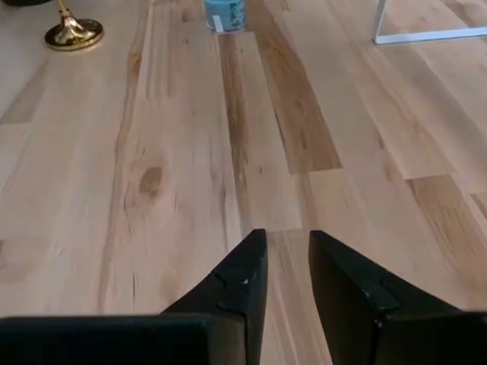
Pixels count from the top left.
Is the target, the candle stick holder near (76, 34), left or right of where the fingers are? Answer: Left.
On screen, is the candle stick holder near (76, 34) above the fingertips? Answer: Yes.
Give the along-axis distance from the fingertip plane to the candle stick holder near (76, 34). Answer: ~33.8 cm.
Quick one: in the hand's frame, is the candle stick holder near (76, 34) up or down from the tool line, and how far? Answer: Up 9.0 cm.
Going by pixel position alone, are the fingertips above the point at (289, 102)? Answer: No.
